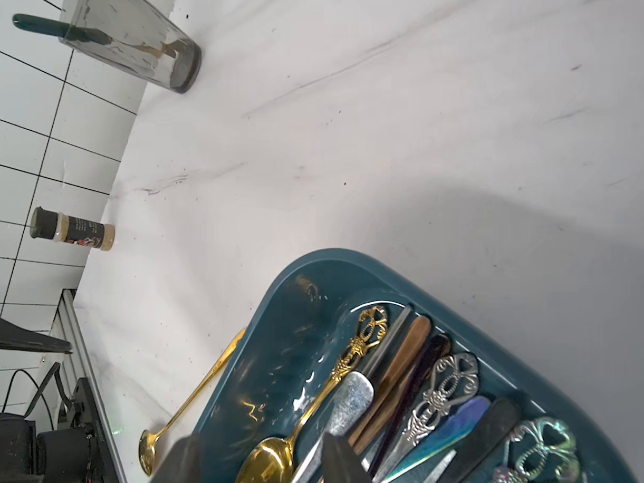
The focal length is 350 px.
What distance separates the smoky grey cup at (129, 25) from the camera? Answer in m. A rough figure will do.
0.35 m

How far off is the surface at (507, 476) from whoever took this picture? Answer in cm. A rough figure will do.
17 cm

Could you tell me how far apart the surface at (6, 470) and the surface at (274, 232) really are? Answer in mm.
368 mm

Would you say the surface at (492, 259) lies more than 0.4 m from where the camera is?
No

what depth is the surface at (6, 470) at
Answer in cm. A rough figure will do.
31 cm

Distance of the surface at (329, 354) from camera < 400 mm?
Yes

